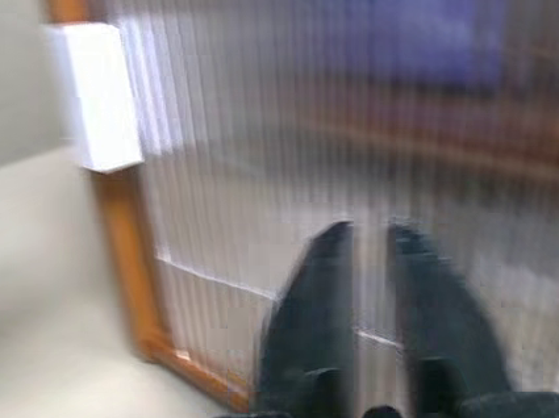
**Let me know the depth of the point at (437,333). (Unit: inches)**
3.1 inches

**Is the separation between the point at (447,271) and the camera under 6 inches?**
Yes

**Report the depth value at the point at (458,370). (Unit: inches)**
2.9 inches

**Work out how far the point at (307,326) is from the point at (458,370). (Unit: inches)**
1.0 inches

